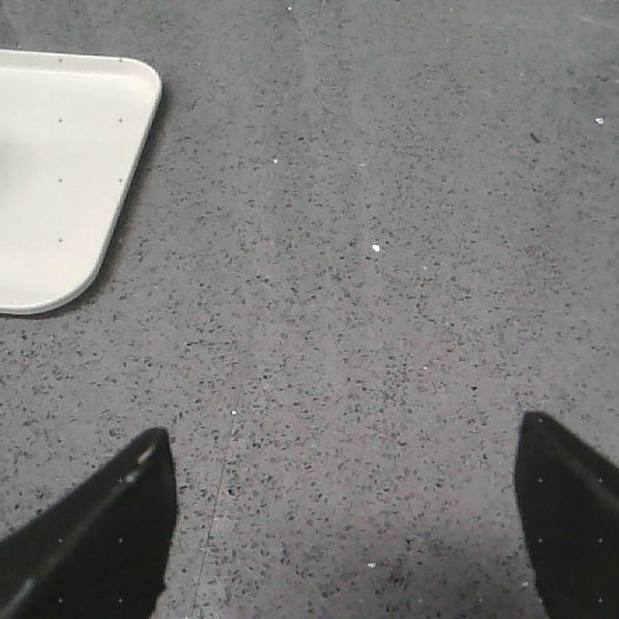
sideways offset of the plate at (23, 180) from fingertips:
left 205 mm
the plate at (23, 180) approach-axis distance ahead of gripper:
305 mm
